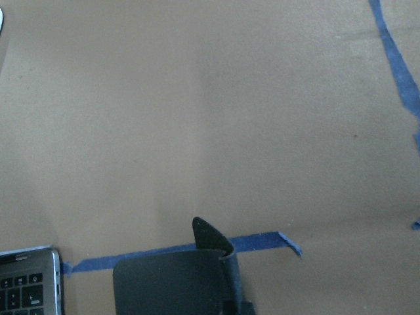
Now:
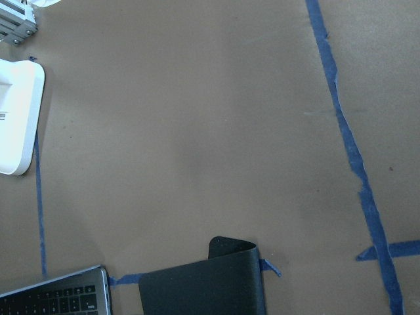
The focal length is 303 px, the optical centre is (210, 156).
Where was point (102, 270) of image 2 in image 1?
[53, 252]
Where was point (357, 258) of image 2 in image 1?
[414, 226]
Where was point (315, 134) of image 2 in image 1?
[352, 63]
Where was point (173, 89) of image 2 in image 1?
[161, 21]
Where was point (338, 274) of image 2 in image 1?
[386, 249]
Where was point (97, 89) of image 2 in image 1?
[65, 30]
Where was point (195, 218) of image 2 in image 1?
[183, 180]
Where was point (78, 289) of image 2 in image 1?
[20, 278]
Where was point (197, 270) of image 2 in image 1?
[183, 249]
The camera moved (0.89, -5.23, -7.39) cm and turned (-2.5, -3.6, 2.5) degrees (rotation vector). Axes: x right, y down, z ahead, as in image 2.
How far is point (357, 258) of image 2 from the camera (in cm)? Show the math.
Same point in image 1: (414, 226)
Lens distortion: small
Corrected for the turn = (414, 226) rotated by (2.5, 3.6, -2.5) degrees = (444, 205)
Shift in x = 444 − 357 = 87 px
Pixels from centre = 444 − 210 = 234 px
Depth = (focal length × move right − pixels from centre × move ahead) / shift = (303 × 0.89 − 234 × (-7.39)) / 87 = (269.67 − (-1729.26)) / 87 = 1998.93 / 87 = 23.0 cm
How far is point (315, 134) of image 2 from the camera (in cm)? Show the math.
Same point in image 1: (352, 63)
Lens distortion: small
Corrected for the turn = (352, 63) rotated by (2.5, 3.6, -2.5) degrees = (374, 38)
Shift in y = 38 − 134 = -96 px
Pixels from centre = 38 − 156 = -118 px
Depth = (focal length × move down − pixels from centre × move ahead) / shift = (303 × (-5.23) − (-118) × (-7.39)) / (-96) = (-1584.69 − 872.02) / (-96) = -2456.71 / (-96) = 25.6 cm
